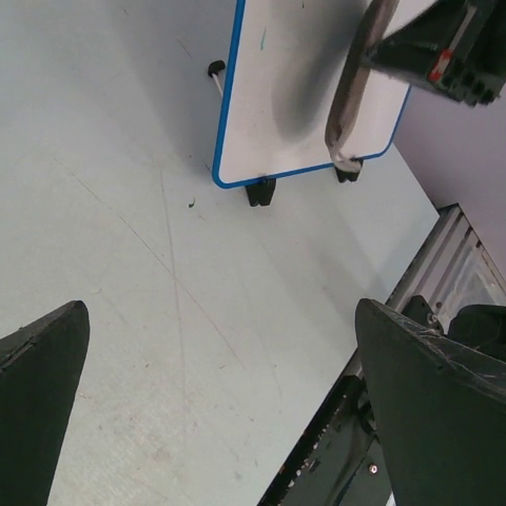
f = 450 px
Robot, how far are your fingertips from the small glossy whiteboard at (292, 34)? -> About 335 mm
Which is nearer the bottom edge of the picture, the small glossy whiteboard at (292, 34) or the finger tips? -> The finger tips
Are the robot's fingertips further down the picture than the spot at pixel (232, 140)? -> Yes
